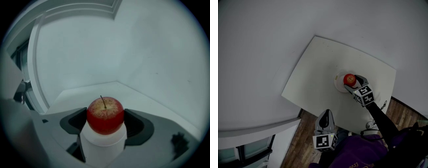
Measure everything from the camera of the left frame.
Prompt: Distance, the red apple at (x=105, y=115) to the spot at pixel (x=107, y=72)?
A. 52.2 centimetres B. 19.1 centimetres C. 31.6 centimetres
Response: A

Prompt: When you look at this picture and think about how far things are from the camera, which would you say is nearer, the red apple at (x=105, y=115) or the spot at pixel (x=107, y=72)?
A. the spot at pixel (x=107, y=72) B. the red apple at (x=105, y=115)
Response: B

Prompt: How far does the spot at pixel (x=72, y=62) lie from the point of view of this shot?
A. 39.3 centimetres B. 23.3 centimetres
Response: A

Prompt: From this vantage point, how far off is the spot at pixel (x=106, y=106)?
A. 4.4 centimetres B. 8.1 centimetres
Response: B

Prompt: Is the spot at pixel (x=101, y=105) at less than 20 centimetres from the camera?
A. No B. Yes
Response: B

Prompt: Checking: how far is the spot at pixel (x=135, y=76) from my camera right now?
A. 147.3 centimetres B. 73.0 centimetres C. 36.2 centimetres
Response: C

